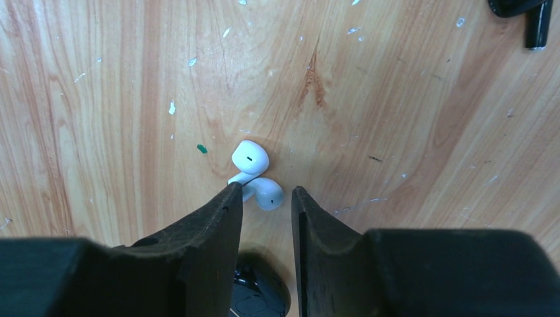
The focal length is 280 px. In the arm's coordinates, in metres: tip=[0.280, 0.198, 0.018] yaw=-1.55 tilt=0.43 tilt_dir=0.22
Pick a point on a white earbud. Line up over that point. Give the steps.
White earbud: at (261, 187)
Spot straight below the gripper: (266, 190)
Error right in the picture ≈ -0.002 m
Error up in the picture ≈ 0.001 m
Picture right, in the arm's axes = (cos(yaw), sin(yaw)) = (cos(-1.55), sin(-1.55)) = (0.021, -1.000)
Picture up, in the arm's axes = (-sin(yaw), cos(yaw)) = (1.000, 0.021)
Move = error right · picture right + error up · picture up = -0.002 · (0.021, -1.000) + 0.001 · (1.000, 0.021) = (0.001, 0.002) m
Target = tip + move = (0.280, 0.198) + (0.001, 0.002) = (0.281, 0.200) m
Length of the move = √(0.001² + 0.002²) = 0.002 m
Lined up already (within 0.02 m)? 0.002 < 0.02, so yes
